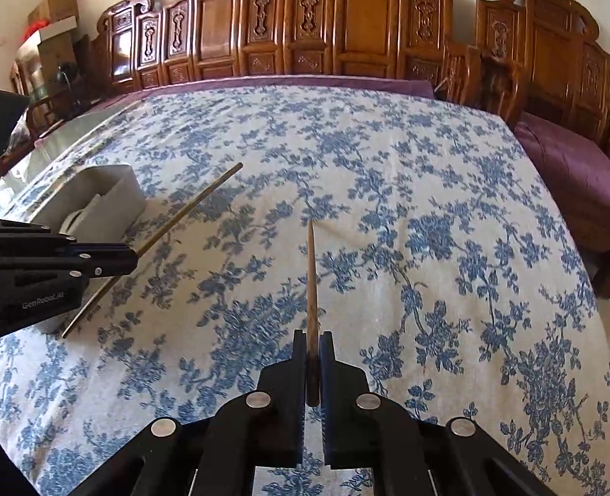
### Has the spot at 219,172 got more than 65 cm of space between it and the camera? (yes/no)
No.

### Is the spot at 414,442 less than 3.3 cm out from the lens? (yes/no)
No.

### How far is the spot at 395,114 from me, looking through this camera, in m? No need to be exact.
I'd estimate 0.50 m.

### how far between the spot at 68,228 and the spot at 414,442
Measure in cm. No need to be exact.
It's about 39 cm.

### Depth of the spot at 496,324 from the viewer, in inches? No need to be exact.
About 8 in.

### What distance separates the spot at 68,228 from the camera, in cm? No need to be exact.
The spot at 68,228 sits about 28 cm away.

